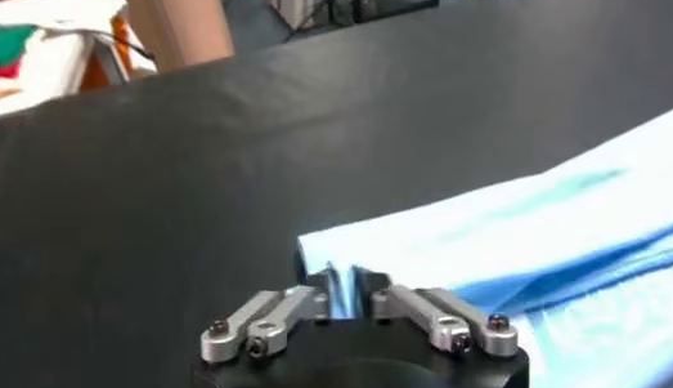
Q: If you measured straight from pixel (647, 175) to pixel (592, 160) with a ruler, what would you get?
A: 3.7cm
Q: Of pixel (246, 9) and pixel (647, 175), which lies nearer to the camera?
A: pixel (647, 175)
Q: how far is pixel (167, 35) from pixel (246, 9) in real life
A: 141.0cm
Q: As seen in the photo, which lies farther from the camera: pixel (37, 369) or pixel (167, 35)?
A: pixel (167, 35)
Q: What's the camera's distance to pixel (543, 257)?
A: 26.6cm
